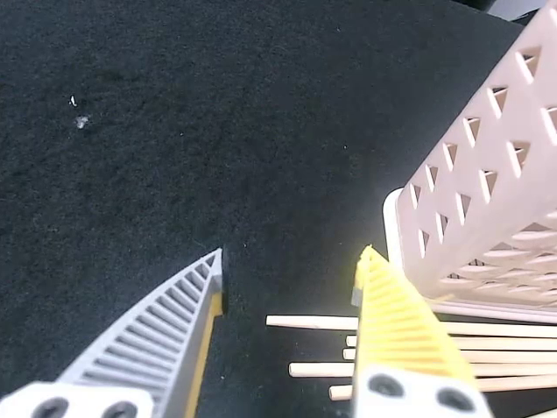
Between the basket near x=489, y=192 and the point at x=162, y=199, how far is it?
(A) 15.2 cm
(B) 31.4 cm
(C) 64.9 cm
A
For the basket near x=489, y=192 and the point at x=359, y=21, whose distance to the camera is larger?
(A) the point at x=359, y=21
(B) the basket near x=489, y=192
A
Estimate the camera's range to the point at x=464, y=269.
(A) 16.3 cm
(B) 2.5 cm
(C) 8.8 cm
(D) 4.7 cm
A
